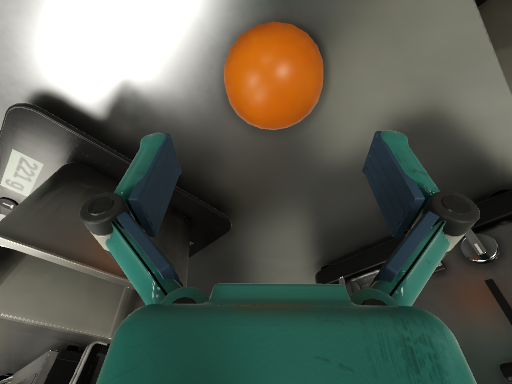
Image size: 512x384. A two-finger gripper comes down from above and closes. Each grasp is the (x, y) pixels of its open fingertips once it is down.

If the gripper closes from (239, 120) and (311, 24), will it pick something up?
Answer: Yes

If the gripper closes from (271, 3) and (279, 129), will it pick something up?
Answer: Yes

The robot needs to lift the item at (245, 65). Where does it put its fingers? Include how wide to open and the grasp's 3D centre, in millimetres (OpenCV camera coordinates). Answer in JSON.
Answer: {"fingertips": [[211, 83], [338, 69]], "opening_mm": 90, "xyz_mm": [12, -82, 188]}

